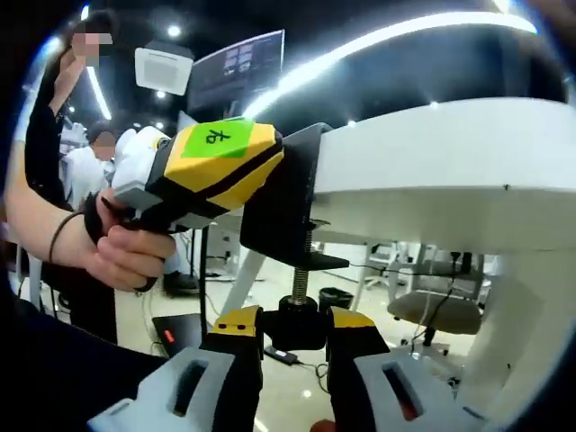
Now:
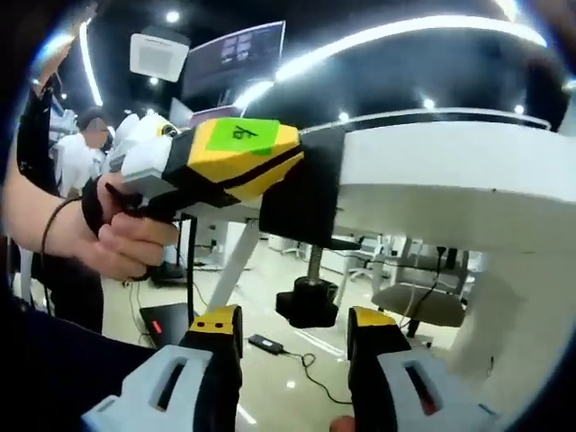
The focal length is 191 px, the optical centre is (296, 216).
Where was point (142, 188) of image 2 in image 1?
[132, 201]
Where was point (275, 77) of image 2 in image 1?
[278, 87]
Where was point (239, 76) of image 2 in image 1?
[244, 88]
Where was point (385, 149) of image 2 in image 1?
[365, 141]
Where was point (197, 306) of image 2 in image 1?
[209, 316]
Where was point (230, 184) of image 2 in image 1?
[212, 193]
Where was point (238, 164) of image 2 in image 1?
[213, 170]
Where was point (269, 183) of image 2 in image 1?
[252, 189]
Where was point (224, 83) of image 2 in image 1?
[229, 95]
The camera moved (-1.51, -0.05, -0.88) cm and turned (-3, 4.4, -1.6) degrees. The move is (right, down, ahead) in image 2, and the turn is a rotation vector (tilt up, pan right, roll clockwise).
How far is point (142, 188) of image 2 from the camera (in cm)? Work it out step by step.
Match in image 1: (132, 201)
Lens distortion: too large to triangulate
Estimated depth ~ 7.9 cm
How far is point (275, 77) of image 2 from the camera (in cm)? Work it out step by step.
Match in image 1: (278, 87)
Lens distortion: too large to triangulate
Estimated depth ~ 63.4 cm
